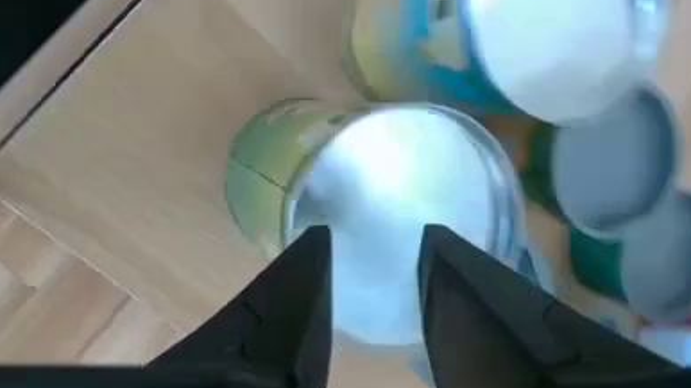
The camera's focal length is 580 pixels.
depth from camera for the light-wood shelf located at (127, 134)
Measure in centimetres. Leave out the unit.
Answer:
20.4
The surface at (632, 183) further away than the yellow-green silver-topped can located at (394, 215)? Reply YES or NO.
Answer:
YES
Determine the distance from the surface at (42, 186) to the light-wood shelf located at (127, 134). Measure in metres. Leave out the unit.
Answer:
0.034
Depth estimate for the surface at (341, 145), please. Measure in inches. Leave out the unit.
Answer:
5.6
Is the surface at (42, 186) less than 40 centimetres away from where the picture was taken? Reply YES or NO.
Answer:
YES
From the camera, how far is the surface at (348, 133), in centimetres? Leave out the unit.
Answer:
14.3
